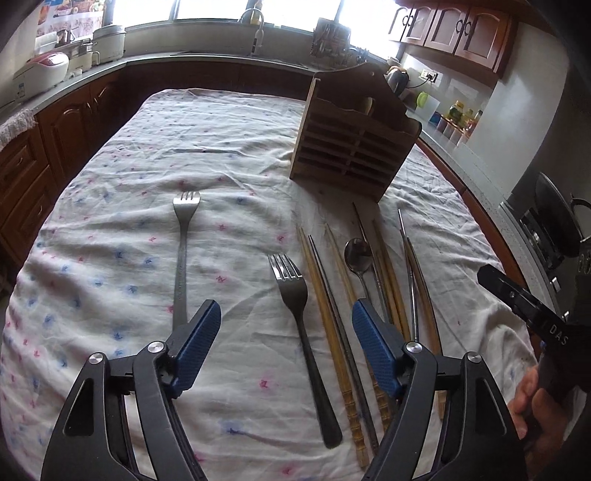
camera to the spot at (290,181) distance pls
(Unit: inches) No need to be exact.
12 inches
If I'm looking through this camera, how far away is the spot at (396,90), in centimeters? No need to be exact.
107 centimeters
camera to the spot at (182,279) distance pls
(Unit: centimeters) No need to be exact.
17 centimeters
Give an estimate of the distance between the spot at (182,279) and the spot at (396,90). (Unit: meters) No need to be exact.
1.54 meters
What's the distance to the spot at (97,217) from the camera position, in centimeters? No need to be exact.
18 centimeters
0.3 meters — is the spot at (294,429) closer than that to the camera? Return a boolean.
true
